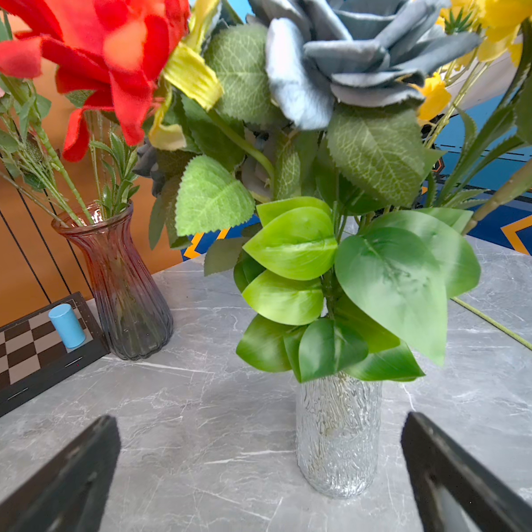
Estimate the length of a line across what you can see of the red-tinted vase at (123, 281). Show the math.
Actual size: about 20.5 cm
Edges: (96, 223), (156, 351)
Size in the image = sqrt((156 - 96)^2 + (351 - 223)^2) = 141 px
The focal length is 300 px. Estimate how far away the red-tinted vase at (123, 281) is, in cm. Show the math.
Depth = focal length * actual size / size in the image = 300 * 20.5 / 141 = 43.6 cm
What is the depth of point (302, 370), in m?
0.16
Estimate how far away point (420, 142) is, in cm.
11.7
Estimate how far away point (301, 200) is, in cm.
13.8
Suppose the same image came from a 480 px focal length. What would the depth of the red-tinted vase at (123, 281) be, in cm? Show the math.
Depth = focal length * actual size / size in the image = 480 * 20.5 / 141 = 69.8 cm
